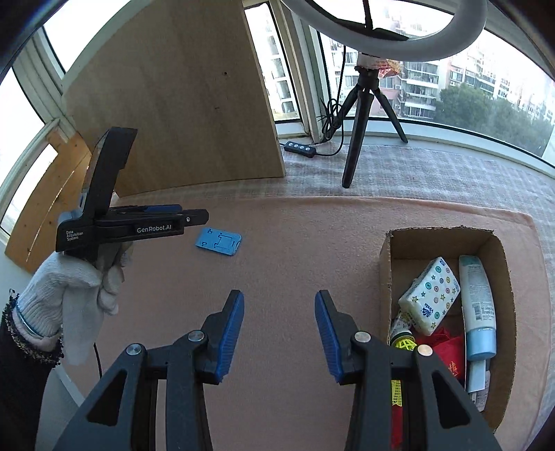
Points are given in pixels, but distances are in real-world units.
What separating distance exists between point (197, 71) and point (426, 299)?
429mm

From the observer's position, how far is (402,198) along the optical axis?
289 millimetres

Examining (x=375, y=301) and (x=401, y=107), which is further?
(x=401, y=107)

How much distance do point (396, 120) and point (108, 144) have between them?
1.396 ft

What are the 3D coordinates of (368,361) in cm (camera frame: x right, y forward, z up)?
(3.1, 6.2, -4.2)

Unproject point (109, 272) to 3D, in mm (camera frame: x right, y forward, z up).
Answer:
(-174, 168, -33)

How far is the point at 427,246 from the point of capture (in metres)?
0.21

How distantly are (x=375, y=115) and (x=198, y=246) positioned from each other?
44.7 centimetres

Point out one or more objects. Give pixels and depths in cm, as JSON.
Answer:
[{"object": "cardboard box", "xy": [387, 277], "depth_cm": 18.8}, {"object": "counter", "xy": [295, 263], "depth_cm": 28.7}]

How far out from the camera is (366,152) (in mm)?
361

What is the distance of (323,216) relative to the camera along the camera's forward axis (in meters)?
0.31

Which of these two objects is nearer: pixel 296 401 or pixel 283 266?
pixel 296 401

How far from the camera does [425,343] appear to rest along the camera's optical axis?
0.548 ft

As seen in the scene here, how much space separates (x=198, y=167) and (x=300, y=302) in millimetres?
325

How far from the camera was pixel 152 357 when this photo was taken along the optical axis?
2.48 inches

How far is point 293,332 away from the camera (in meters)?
0.24

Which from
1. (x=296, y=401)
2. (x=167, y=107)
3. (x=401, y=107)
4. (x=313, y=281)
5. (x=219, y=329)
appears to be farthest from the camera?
(x=401, y=107)

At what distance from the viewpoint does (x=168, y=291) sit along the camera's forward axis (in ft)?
1.04
